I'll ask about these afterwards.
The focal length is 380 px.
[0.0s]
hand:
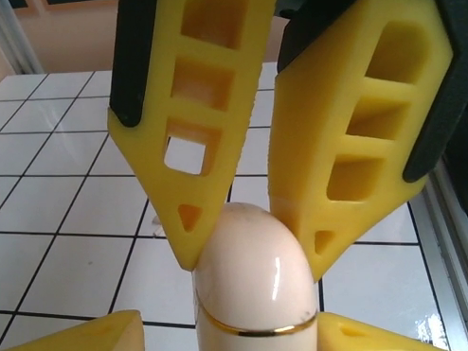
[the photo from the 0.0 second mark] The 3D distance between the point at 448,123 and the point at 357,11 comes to 0.029 m.
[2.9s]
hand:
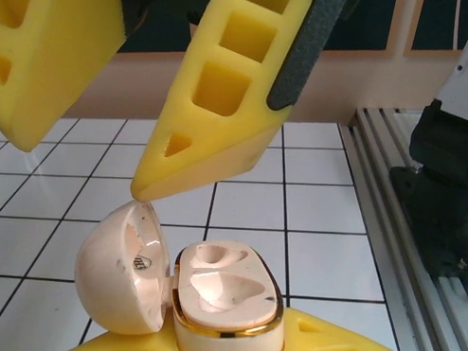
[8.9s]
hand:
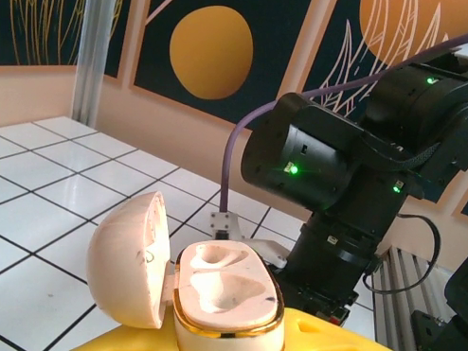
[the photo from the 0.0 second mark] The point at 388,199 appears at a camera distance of 0.081 m.
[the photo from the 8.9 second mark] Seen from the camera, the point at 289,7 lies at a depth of 0.697 m.
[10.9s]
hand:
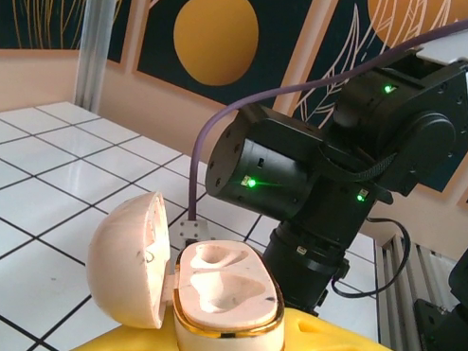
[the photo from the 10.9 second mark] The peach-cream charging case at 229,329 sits 0.064 m from the camera.
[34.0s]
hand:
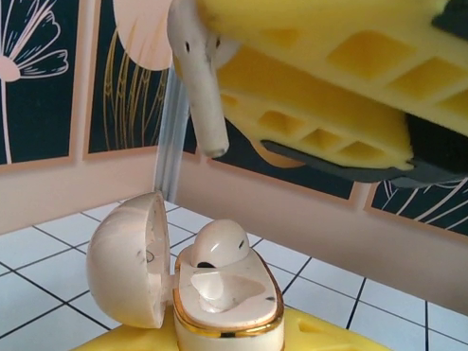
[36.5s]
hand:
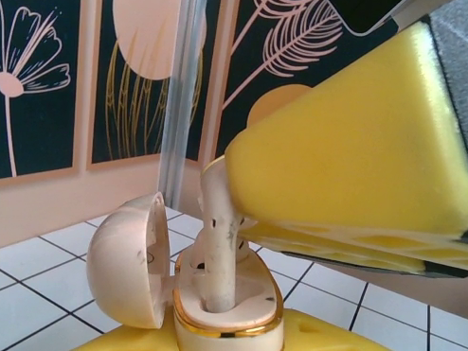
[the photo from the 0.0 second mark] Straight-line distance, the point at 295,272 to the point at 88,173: 0.483 m.
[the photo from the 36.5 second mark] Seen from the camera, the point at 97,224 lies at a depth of 0.697 m.
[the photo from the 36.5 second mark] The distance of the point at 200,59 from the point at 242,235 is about 0.792 m.
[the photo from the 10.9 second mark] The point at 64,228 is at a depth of 0.437 m.
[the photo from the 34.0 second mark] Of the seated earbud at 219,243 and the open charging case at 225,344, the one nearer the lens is the open charging case.
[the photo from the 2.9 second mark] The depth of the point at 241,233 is 0.470 m.
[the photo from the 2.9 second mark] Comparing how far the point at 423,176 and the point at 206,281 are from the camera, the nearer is the point at 206,281.
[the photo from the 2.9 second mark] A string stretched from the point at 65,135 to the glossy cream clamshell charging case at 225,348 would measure 0.705 m.
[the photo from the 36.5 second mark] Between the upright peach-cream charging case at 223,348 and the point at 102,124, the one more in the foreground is the upright peach-cream charging case at 223,348.
